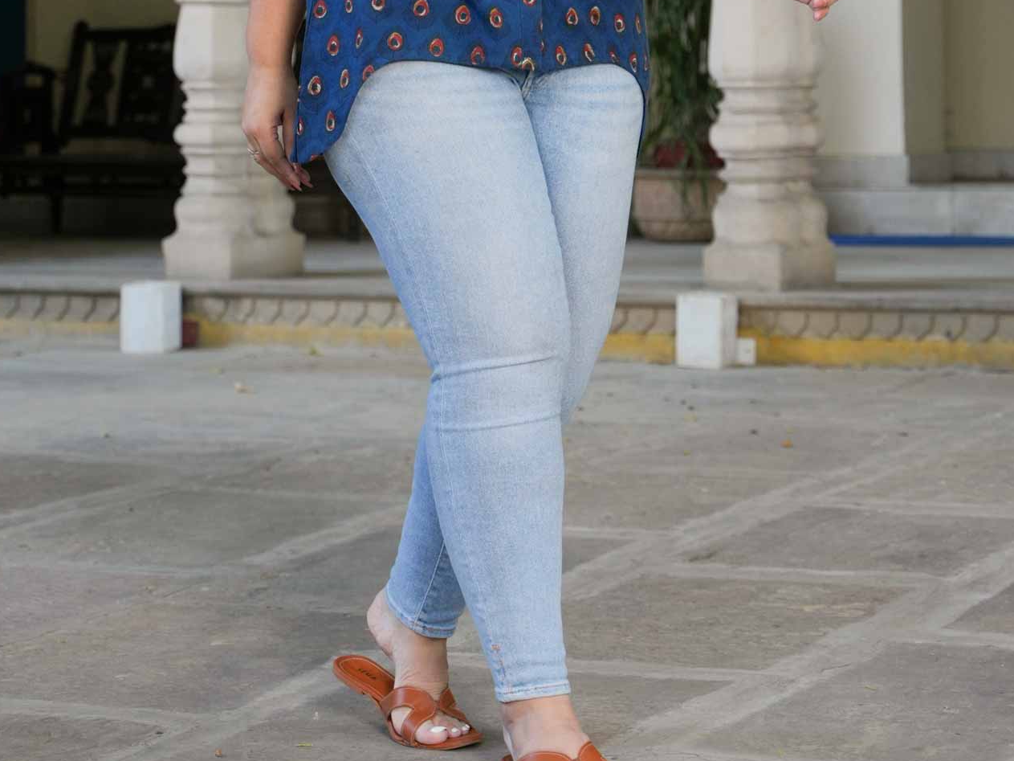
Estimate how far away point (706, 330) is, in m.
7.059
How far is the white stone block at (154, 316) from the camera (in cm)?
763.3
